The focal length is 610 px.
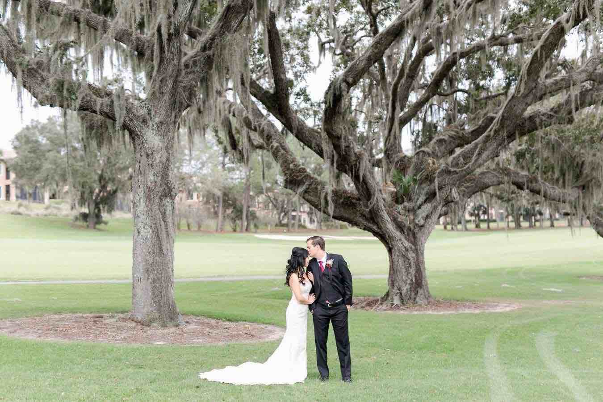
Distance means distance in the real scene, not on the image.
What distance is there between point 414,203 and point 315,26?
5473 millimetres

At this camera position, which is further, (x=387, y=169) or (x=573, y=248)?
(x=573, y=248)

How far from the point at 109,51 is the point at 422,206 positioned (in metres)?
8.51

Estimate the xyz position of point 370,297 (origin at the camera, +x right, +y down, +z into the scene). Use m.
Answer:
(1.99, 2.77, 17.64)

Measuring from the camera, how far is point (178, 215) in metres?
64.9

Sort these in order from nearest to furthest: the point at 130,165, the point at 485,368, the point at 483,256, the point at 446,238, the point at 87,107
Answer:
the point at 485,368, the point at 87,107, the point at 483,256, the point at 130,165, the point at 446,238

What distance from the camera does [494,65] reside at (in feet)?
57.6

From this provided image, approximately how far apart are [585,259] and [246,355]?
99.8 feet

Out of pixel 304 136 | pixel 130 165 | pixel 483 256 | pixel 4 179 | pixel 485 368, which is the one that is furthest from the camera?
pixel 4 179

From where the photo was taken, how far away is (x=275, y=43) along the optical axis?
1269 cm

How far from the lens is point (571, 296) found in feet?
59.4

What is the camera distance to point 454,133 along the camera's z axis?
1620 centimetres

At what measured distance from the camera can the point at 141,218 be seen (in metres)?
10.7

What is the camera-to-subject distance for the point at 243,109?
15.2 m

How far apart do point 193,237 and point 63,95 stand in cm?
4860

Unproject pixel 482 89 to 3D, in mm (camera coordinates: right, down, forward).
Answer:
(5221, -3233, 17719)

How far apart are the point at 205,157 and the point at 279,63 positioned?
49.5 metres

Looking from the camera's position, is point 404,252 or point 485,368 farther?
point 404,252

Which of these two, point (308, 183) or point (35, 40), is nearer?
point (35, 40)

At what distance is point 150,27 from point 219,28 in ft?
3.99

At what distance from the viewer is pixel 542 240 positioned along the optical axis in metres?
51.0

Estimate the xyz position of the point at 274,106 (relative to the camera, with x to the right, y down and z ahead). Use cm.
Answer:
(-62, -217, 1410)

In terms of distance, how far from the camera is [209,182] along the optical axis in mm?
60906
